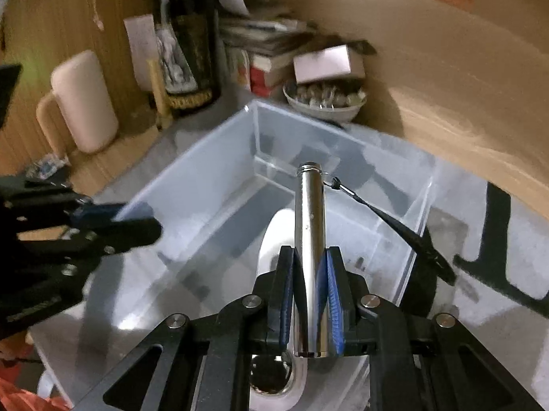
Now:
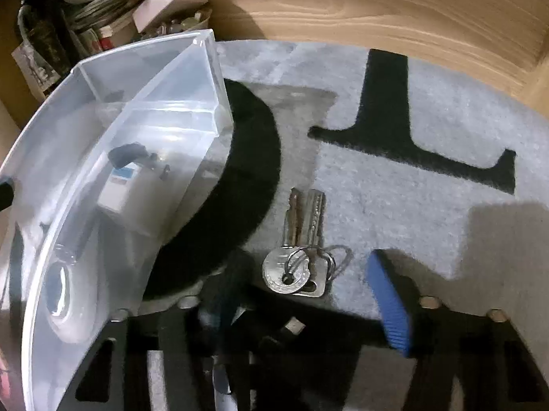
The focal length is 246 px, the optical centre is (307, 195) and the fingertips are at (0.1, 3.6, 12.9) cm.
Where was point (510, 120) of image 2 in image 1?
out of view
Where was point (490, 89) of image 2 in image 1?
out of view
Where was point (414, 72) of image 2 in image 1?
[513, 216]
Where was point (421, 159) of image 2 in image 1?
[508, 290]
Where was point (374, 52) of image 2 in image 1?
[490, 188]
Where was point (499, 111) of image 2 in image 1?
out of view
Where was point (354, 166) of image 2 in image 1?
[475, 292]
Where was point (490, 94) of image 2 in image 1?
out of view
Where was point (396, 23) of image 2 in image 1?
[508, 161]
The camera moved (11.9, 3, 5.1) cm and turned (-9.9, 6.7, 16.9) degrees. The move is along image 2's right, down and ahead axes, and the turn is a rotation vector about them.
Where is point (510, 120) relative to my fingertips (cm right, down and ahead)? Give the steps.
Match in image 1: out of view, so can't triangulate
Depth ≈ 16.0 cm
Right of the camera ≈ 18.5 cm
Down from the camera ≈ -6.9 cm
From the fingertips = (right, down, depth) - fingertips = (18.5, -6.9, 16.0) - (0.1, 3.6, 12.9) = (18.4, -10.5, 3.1) cm
If I closed now, would that point be between the fingertips? no
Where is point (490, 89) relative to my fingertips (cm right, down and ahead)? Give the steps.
Match in image 1: out of view, so can't triangulate
Depth ≈ 17.9 cm
Right of the camera ≈ 18.4 cm
Down from the camera ≈ -10.6 cm
From the fingertips = (right, down, depth) - fingertips = (18.4, -10.6, 17.9) - (0.1, 3.6, 12.9) = (18.3, -14.2, 5.0) cm
If I closed now, would that point be between the fingertips? no
